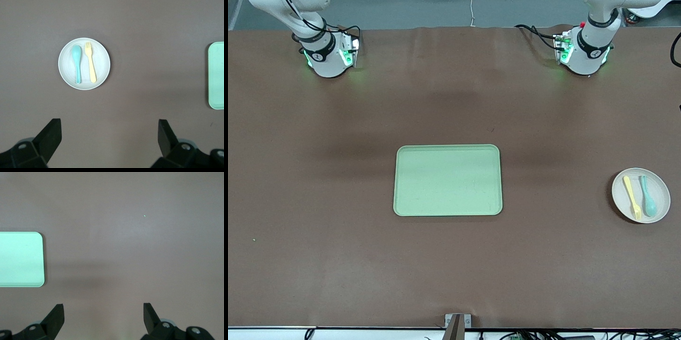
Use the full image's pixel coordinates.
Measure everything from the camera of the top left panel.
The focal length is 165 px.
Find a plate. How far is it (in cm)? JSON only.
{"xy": [104, 59], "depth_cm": 64.1}
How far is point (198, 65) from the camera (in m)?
0.645
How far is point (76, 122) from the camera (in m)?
0.660
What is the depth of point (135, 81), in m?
0.650
